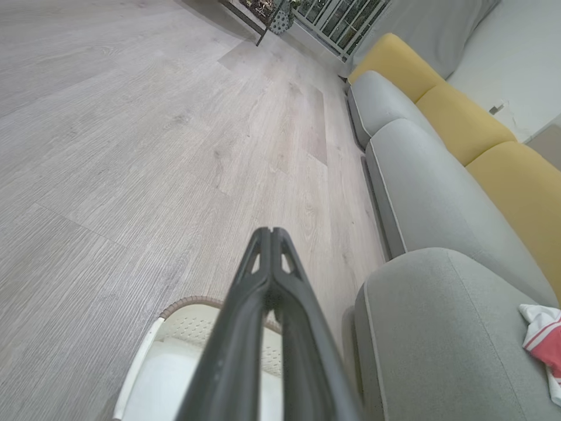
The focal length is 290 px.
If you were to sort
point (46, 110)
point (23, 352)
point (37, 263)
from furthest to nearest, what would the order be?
point (46, 110)
point (37, 263)
point (23, 352)

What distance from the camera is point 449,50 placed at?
10.179 feet

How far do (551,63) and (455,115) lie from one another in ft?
2.714

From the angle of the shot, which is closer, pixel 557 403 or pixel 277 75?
pixel 557 403

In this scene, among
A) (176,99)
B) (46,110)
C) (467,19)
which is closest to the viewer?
(46,110)

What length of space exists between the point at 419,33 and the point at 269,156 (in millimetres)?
3085

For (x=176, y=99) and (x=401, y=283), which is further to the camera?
(x=176, y=99)

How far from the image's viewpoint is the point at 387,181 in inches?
54.92

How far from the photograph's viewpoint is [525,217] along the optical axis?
135.3 centimetres

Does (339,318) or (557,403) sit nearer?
(557,403)

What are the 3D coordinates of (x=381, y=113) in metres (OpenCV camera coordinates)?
(0.656, -0.632, 1.845)

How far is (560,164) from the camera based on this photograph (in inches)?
64.28

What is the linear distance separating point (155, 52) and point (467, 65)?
125.83 inches

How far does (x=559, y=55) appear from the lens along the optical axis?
2.014 meters

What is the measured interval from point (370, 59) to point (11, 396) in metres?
3.188

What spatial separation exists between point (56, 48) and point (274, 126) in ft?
2.791

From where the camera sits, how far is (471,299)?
54.2 centimetres

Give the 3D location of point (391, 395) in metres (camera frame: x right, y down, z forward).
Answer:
(0.206, 0.344, 0.535)

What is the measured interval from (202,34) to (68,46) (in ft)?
3.052

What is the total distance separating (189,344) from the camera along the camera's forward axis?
47.3 cm

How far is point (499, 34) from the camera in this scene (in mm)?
2727

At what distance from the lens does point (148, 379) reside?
0.411 meters

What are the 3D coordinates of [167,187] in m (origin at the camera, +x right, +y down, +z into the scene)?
(-0.290, -0.060, 0.729)
